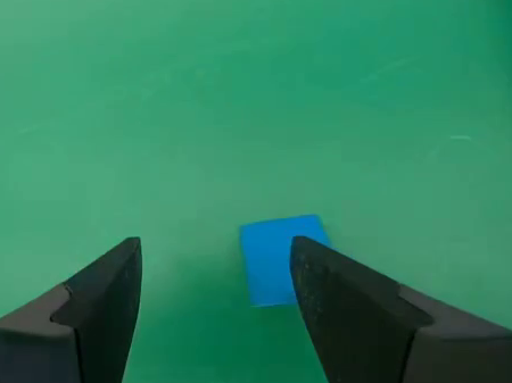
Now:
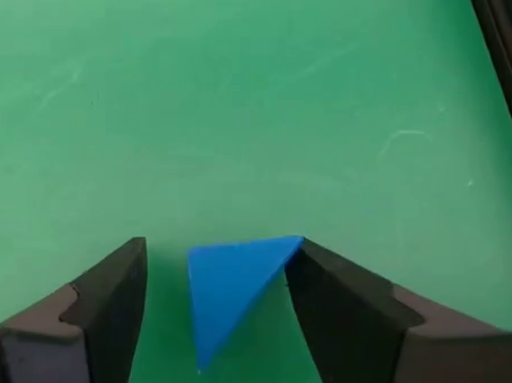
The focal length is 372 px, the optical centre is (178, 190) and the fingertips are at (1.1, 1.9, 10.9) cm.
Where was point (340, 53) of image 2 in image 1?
[404, 61]
